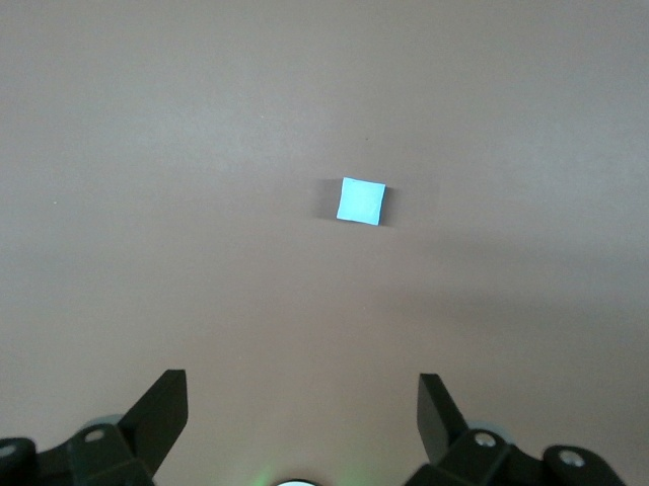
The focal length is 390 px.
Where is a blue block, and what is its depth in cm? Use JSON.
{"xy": [361, 196], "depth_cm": 56.5}
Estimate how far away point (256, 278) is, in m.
0.657
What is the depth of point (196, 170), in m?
0.640
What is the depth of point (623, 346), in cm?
62.3
